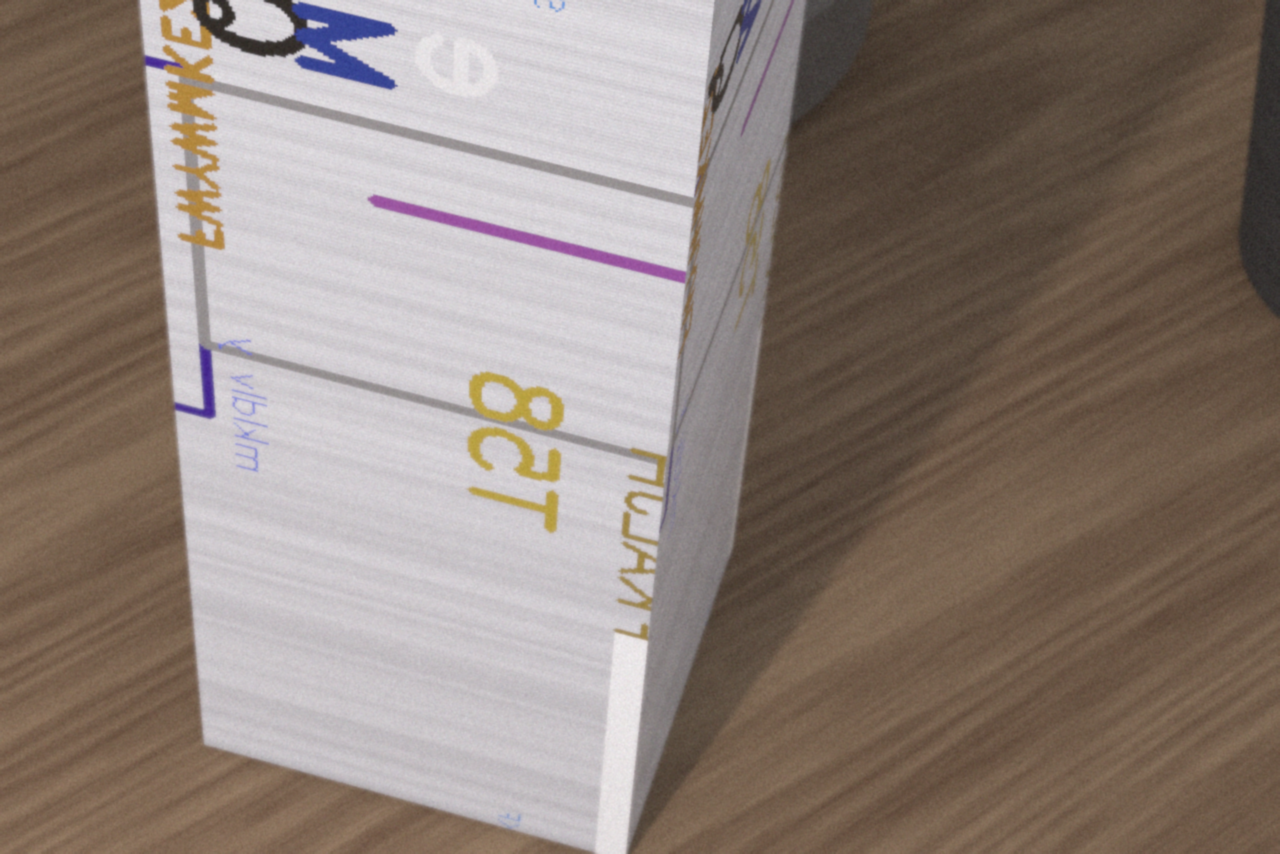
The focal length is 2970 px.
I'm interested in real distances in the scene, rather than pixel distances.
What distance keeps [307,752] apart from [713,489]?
0.268 feet

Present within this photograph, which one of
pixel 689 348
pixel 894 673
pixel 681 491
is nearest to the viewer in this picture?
pixel 689 348

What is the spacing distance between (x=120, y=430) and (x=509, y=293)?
0.170 metres

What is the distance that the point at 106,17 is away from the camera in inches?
24.54

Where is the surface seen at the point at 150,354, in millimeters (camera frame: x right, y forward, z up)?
(-93, 562, 14)

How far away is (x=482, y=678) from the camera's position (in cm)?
46.7

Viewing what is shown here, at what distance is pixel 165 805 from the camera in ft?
1.627

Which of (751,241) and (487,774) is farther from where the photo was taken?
(487,774)

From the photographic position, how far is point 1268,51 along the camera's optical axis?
0.553 metres

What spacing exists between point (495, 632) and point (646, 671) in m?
0.024

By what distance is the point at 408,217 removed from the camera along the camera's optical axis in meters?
0.395

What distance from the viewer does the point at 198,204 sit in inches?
15.93

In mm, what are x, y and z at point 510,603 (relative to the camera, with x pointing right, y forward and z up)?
(-20, 451, -27)

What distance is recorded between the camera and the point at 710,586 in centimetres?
51.8

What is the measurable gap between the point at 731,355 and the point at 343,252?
0.081 meters

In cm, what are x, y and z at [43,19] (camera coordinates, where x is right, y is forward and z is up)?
(-12.5, 62.2, 8.5)

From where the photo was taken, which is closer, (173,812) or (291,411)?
(291,411)

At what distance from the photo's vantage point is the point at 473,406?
0.419 meters

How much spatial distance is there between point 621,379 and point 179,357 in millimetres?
68

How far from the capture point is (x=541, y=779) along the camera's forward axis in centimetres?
48.3

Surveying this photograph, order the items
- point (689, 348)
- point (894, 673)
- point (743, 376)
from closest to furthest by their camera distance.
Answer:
point (689, 348) < point (743, 376) < point (894, 673)

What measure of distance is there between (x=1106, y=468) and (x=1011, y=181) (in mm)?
77

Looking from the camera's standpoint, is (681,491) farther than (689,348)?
Yes
